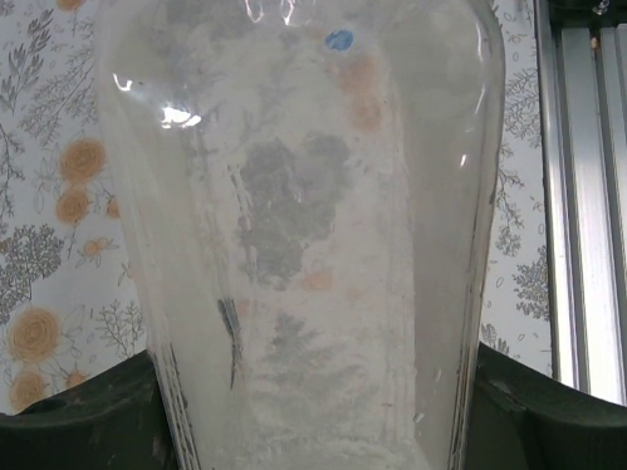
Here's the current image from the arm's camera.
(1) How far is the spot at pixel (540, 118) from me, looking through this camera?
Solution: Approximately 38.2 cm.
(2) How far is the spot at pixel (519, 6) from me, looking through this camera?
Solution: Approximately 41.4 cm.
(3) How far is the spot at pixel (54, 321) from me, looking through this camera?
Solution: Approximately 37.6 cm.
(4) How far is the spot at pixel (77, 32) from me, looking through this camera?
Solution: Approximately 46.3 cm.
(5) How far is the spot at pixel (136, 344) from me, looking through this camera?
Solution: Approximately 36.3 cm.
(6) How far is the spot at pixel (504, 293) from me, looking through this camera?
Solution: Approximately 34.2 cm.
